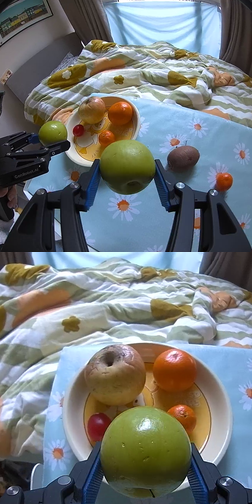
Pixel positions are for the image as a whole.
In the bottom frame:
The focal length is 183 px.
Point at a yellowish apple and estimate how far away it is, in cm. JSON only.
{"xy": [114, 378], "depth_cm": 18.0}
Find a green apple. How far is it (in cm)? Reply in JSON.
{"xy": [145, 448], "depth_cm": 7.9}
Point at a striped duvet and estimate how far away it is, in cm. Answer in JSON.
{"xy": [102, 307], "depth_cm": 59.0}
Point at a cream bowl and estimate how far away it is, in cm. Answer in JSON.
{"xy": [221, 401], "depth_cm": 21.9}
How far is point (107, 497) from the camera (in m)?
0.18
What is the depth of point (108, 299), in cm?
66.7
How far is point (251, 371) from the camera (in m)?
0.30
